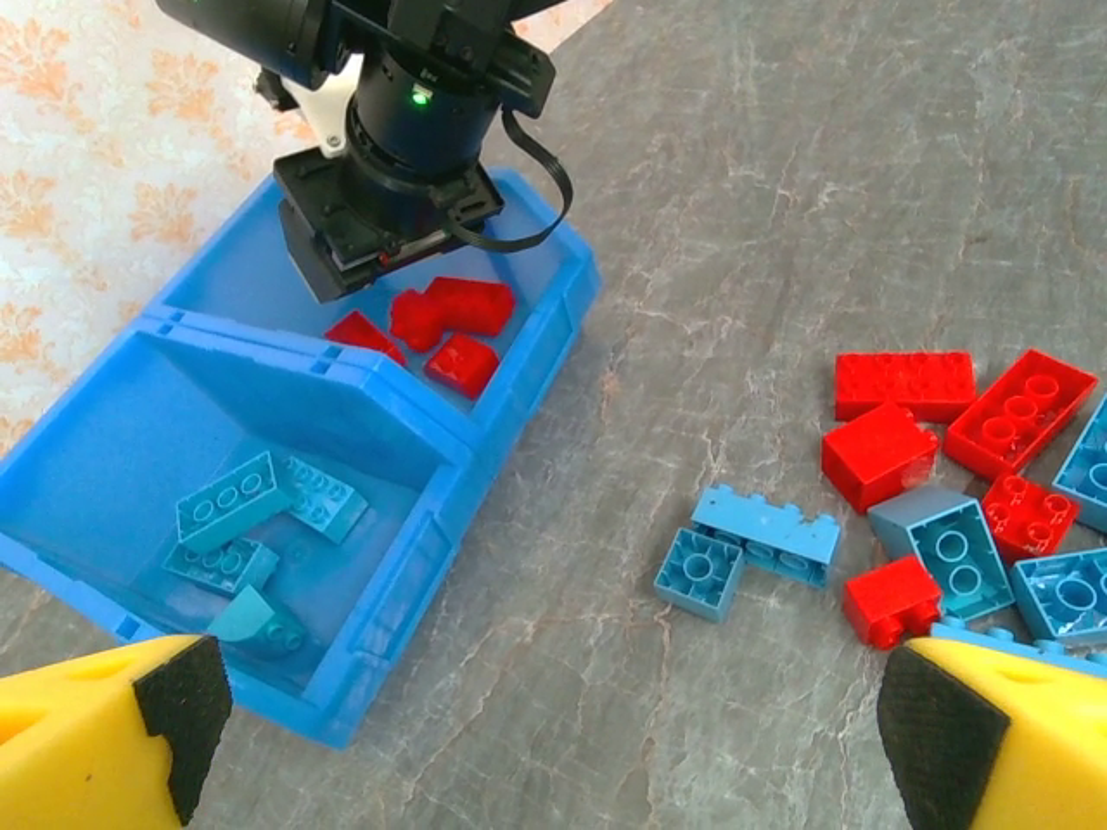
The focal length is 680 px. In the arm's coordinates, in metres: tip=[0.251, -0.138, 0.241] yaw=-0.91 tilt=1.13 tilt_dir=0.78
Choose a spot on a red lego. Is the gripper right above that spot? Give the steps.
Red lego: pixel (1021, 414)
Spot straight below the gripper: below the image
Error right in the image ~ 0.174 m
Error up in the image ~ 0.170 m
Image right, in the arm's axes = (cos(yaw), sin(yaw)) = (cos(-0.91), sin(-0.91)) = (0.614, -0.790)
Image up, in the arm's axes = (-sin(yaw), cos(yaw)) = (0.790, 0.614)
Move = error right * image right + error up * image up = 0.174 * (0.614, -0.790) + 0.170 * (0.790, 0.614) = (0.241, -0.033) m
New position = tip + move = (0.251, -0.138) + (0.241, -0.033) = (0.492, -0.171) m
Distance to move = sqrt(0.241**2 + (-0.033)**2) = 0.243 m
Lined up (within 0.02 m)? 0.243 >= 0.02, so no
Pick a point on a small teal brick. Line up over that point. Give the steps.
Small teal brick: pixel (248, 497)
Spot straight below the gripper: below the image
Error right in the image ~ -0.240 m
Error up in the image ~ 0.179 m
Image right, in the arm's axes = (cos(yaw), sin(yaw)) = (cos(-0.91), sin(-0.91)) = (0.614, -0.790)
Image up, in the arm's axes = (-sin(yaw), cos(yaw)) = (0.790, 0.614)
Move = error right * image right + error up * image up = -0.240 * (0.614, -0.790) + 0.179 * (0.790, 0.614) = (-0.006, 0.300) m
New position = tip + move = (0.251, -0.138) + (-0.006, 0.300) = (0.245, 0.162) m
Distance to move = sqrt((-0.006)**2 + 0.300**2) = 0.300 m
Lined up before the move (within 0.02 m)? 0.300 >= 0.02, so no
